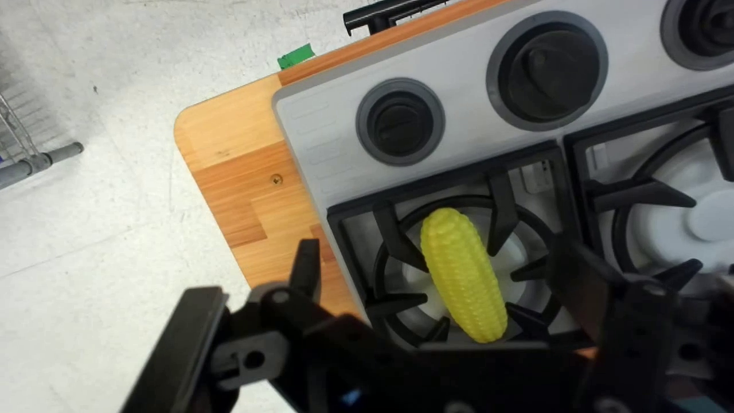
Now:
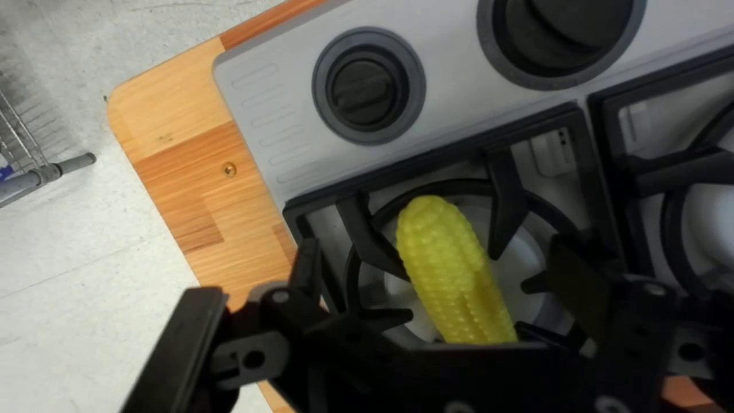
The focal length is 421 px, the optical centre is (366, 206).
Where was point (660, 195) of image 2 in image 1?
[613, 210]
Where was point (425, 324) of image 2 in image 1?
[437, 304]
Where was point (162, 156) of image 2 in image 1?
[219, 167]
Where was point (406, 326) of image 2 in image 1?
[419, 307]
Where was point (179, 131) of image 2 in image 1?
[236, 147]
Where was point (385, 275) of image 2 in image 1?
[404, 267]
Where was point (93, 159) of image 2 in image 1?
[80, 149]
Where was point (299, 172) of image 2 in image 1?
[340, 185]
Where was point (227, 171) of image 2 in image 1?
[275, 181]
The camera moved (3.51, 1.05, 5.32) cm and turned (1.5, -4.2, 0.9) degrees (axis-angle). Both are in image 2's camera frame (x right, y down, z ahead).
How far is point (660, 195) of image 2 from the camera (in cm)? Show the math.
Same point in image 1: (613, 210)
Lens distortion: small
With the camera's turn undone = (613, 210) rotated by (-1.5, 4.2, -0.9) degrees = (657, 217)
Disparity in y = 217 - 195 = 22 px
Pixels from centre = 217 - 206 = 11 px
Depth = (focal length * move down - pixels from centre * move ahead) / disparity = (421 * 1.05 - 11 * 5.32) / 22 = (442.05 - 58.52) / 22 = 383.53 / 22 = 17.4 cm
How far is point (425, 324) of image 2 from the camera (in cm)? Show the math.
Same point in image 1: (437, 304)
Lens distortion: small
With the camera's turn undone = (437, 304) rotated by (-1.5, 4.2, -0.9) degrees = (471, 316)
Disparity in x = 471 - 425 = 46 px
Pixels from centre = 471 - 366 = 105 px
Depth = (focal length * move right - pixels from centre * move ahead) / disparity = (421 * 3.51 - 105 * 5.32) / 46 = (1477.71 - 558.6) / 46 = 919.11 / 46 = 20.0 cm
